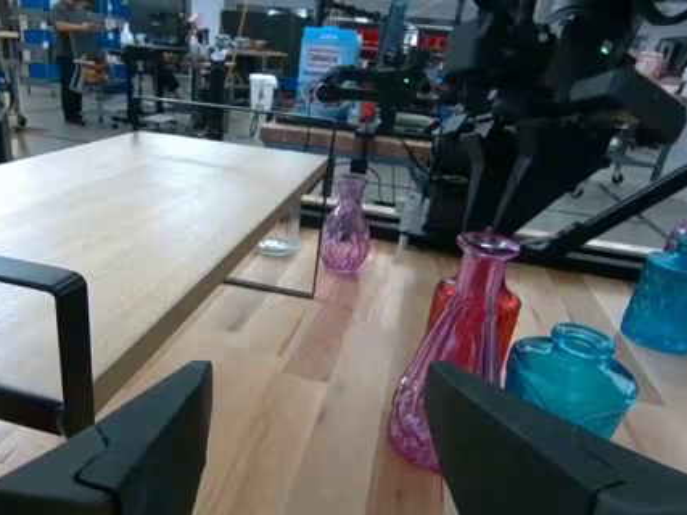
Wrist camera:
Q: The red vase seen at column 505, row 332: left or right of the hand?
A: Right
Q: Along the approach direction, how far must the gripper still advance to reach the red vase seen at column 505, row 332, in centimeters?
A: 18.8 cm
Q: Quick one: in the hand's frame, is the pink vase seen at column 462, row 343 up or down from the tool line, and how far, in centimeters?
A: Down by 7.3 cm
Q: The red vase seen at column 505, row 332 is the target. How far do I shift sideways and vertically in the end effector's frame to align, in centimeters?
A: Right by 12.5 cm and down by 7.2 cm
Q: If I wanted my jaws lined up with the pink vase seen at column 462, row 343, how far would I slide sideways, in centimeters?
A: Right by 9.5 cm
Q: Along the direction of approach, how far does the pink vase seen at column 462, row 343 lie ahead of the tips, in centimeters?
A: 17.5 cm
